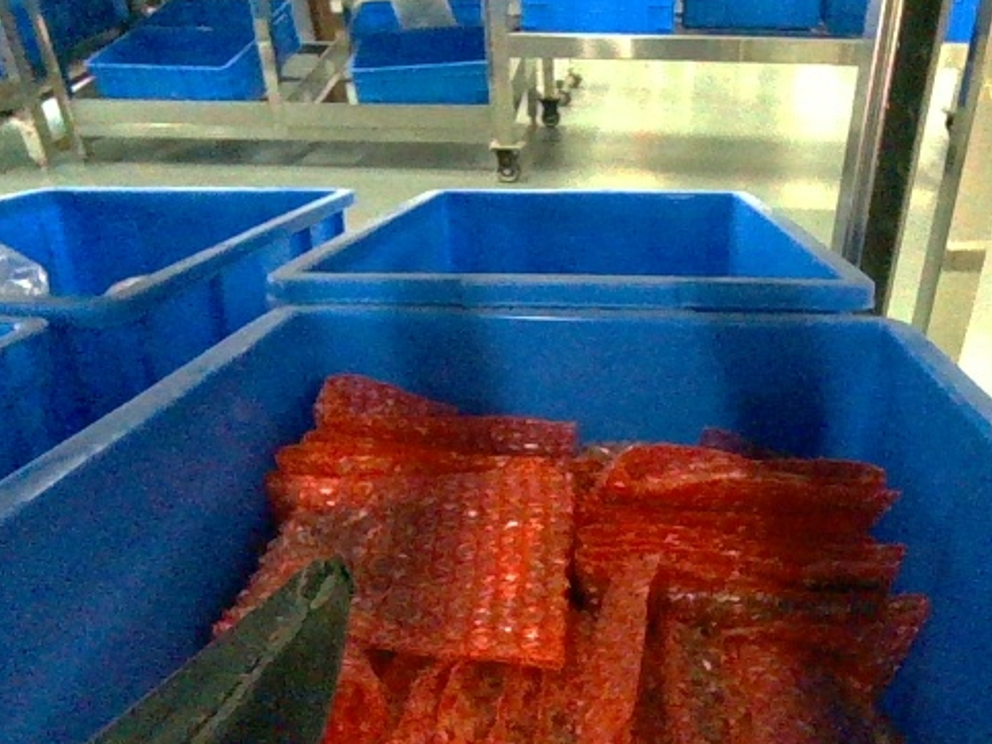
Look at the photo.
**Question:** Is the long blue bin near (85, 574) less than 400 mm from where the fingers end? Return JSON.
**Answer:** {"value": true}

